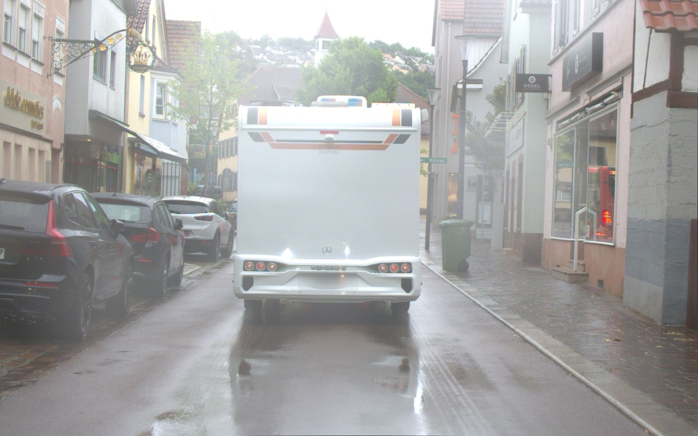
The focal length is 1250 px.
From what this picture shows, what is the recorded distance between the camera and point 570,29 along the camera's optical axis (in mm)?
25277

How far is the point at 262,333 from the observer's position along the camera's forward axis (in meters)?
14.4

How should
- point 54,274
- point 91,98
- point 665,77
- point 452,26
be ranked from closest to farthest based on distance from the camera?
point 54,274 < point 665,77 < point 91,98 < point 452,26

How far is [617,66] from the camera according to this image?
816 inches

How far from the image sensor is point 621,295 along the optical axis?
18.8 metres

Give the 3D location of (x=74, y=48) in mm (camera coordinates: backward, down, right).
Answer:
(-33556, -4426, -7324)

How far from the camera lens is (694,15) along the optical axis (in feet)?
49.6

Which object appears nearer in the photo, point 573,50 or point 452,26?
point 573,50

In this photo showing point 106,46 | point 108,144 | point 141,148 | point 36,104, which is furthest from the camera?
point 141,148

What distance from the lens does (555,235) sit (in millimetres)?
27543

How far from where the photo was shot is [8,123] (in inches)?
1118

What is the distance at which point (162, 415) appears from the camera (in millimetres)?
8571

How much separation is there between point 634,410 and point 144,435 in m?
3.44

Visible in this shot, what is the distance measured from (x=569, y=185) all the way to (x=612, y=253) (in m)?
6.25

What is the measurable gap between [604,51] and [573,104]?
4633 millimetres

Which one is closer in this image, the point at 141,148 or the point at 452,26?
the point at 141,148

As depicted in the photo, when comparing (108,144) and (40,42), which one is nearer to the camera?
(40,42)

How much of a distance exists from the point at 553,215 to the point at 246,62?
39.4 ft

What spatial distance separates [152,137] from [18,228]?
32009 mm

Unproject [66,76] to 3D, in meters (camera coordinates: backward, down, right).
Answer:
(-34.40, -3.75, -7.74)

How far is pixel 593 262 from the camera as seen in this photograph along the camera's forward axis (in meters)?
21.8

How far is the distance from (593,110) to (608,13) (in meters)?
2.81

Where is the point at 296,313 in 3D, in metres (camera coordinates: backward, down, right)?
(-14.53, 1.16, -0.59)
